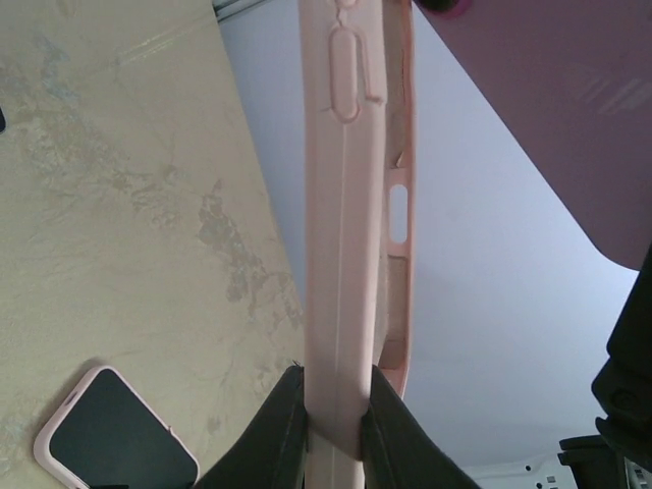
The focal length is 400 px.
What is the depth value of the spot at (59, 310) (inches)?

11.5 in

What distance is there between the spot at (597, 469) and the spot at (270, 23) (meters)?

0.816 m

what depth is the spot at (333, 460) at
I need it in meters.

0.071 m

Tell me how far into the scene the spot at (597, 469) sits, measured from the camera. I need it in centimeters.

41.6 cm

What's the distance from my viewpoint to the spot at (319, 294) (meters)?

0.062 m

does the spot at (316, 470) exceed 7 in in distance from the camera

no

